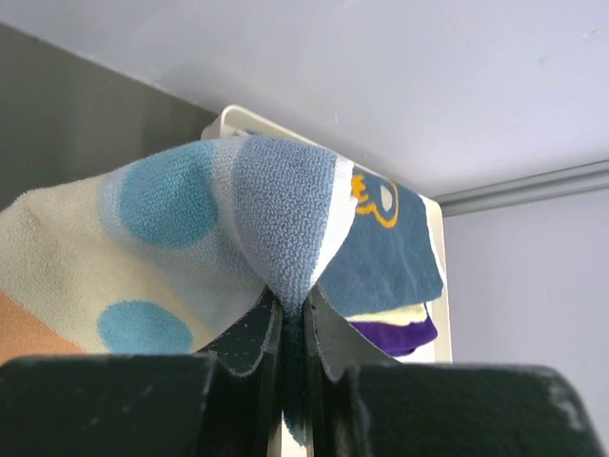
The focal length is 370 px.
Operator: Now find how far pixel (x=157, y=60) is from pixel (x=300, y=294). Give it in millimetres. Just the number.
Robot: 221
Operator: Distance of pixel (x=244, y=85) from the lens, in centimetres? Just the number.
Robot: 28.7
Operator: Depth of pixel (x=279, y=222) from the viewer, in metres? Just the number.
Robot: 0.120
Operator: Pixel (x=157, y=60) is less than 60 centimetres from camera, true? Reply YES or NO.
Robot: YES
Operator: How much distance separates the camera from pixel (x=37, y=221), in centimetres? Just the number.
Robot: 15.7
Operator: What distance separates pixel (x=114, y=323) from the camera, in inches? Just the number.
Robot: 6.6
